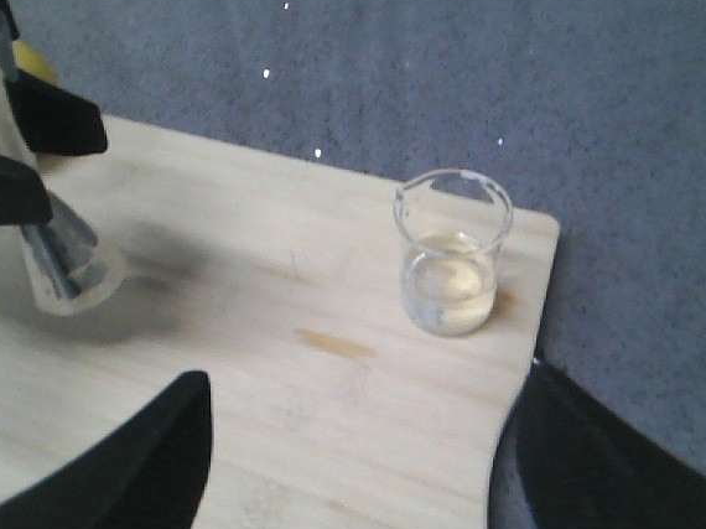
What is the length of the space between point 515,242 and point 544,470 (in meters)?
0.221

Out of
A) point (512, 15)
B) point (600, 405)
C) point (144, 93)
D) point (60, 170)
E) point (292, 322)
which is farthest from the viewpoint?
point (512, 15)

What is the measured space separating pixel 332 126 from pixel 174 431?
34.6cm

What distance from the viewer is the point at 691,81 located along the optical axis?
42.4 centimetres

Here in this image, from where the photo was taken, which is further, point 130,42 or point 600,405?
point 130,42

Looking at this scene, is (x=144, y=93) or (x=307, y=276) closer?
(x=307, y=276)

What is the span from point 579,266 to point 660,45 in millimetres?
244

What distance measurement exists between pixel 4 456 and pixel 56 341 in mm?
55

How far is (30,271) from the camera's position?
25.8cm

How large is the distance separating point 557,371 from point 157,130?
34.1 cm

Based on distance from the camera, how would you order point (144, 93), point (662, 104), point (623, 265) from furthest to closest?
point (144, 93)
point (662, 104)
point (623, 265)

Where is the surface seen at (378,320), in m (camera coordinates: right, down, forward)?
(0.012, 0.026, 0.286)

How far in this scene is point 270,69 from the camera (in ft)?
1.534

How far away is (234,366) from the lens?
27.5cm

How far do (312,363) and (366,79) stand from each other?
0.257 metres

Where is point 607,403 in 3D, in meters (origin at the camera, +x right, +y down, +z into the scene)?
(0.114, 0.062, 0.271)

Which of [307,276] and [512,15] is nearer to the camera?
[307,276]

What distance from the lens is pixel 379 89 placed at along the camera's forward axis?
0.442 metres

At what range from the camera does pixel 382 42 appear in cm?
48.5

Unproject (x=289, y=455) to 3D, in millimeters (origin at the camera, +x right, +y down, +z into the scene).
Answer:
(-25, 76, 246)

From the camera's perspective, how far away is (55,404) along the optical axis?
0.268 m

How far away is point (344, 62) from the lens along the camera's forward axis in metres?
0.469

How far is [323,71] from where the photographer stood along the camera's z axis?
462mm
